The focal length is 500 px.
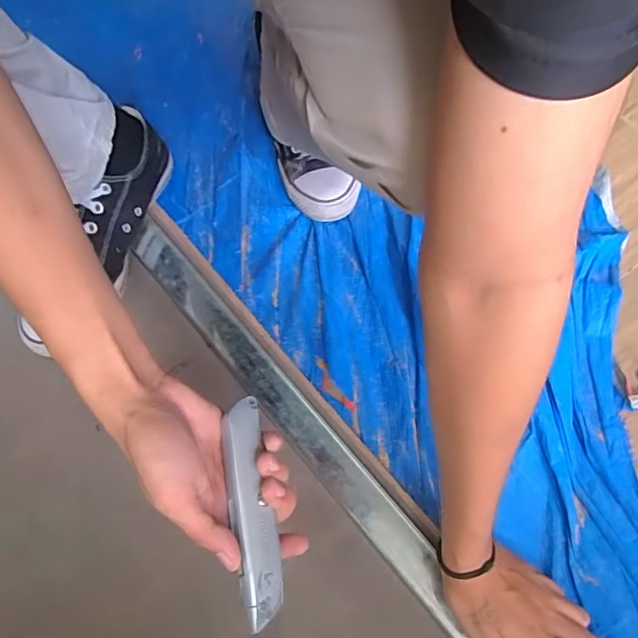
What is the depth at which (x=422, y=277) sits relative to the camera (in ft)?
0.861

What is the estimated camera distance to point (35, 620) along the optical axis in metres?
0.394

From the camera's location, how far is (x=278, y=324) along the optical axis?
53.3 centimetres

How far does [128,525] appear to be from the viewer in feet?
1.424

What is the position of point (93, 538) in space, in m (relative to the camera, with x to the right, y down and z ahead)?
(-0.204, 0.201, 0.427)

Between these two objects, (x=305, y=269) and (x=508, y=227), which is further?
(x=305, y=269)

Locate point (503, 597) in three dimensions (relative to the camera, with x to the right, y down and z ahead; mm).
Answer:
(140, 213, 351)

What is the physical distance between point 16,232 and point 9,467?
11.31 inches

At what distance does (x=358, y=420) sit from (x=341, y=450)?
0.040m

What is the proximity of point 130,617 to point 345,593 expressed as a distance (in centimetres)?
18.7

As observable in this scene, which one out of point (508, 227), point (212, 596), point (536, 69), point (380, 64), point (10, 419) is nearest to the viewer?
point (536, 69)

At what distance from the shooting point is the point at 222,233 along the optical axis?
1.913ft

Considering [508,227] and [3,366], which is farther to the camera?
[3,366]

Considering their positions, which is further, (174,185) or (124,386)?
(174,185)

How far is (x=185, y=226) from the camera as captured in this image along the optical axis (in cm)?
59.3

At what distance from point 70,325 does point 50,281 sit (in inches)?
1.01

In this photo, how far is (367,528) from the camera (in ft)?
1.381

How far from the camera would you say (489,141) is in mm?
189

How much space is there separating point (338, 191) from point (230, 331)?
19.6cm

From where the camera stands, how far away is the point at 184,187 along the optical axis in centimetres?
62.0

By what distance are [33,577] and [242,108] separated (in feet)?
1.830

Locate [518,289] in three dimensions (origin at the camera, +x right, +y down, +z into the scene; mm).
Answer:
(89, -11, 228)

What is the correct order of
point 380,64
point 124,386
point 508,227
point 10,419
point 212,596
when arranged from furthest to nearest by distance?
1. point 10,419
2. point 212,596
3. point 124,386
4. point 380,64
5. point 508,227
